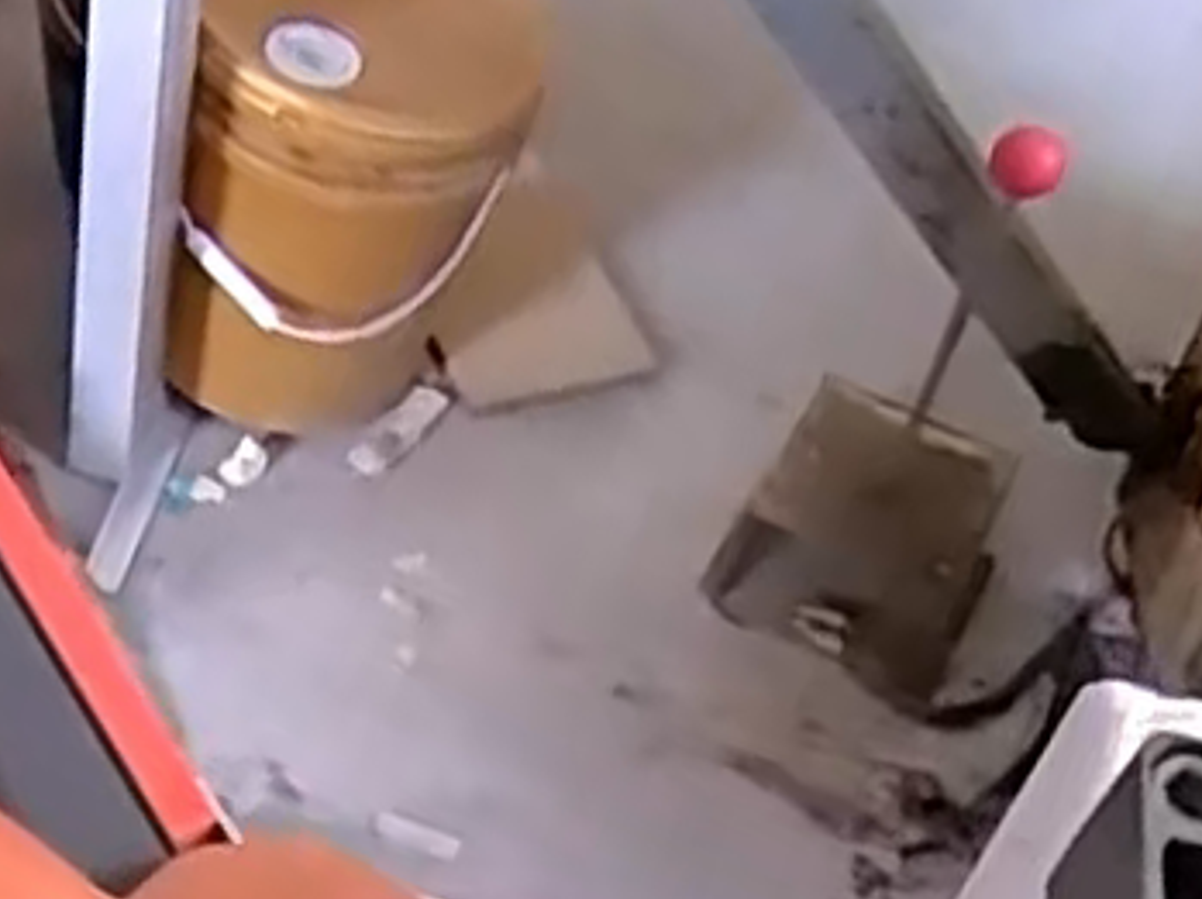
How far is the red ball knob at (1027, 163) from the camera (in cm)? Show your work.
Opposite edges: (986, 162), (1068, 162)
Actual span ≈ 4.4 cm
Span in the image = 1068 - 986 = 82 px
Focal length ≈ 2000 px
Depth = focal length * actual span / span in the image = 2000 * 4.4 / 82 = 107.3 cm
